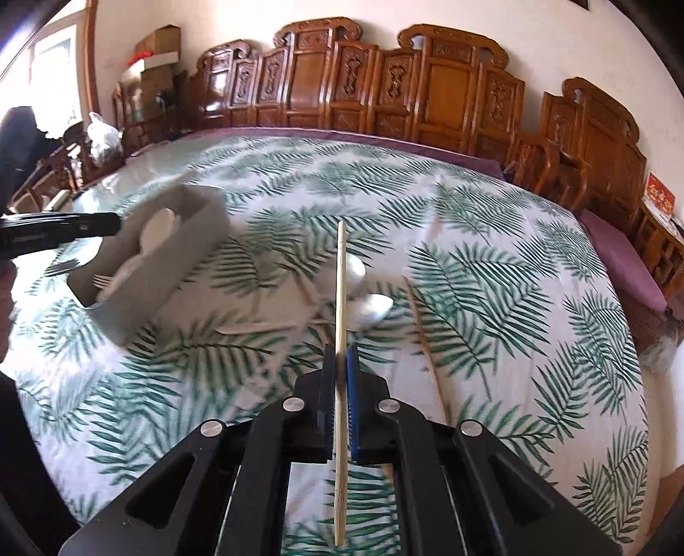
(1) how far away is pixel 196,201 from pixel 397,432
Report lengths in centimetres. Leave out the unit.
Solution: 35.4
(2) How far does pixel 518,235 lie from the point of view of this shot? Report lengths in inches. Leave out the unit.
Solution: 12.8
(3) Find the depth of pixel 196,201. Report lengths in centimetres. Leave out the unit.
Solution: 30.3
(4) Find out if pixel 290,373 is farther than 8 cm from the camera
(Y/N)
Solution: Y.
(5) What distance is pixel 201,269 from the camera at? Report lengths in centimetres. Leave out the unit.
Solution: 25.4
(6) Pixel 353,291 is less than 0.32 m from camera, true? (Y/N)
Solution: Y.
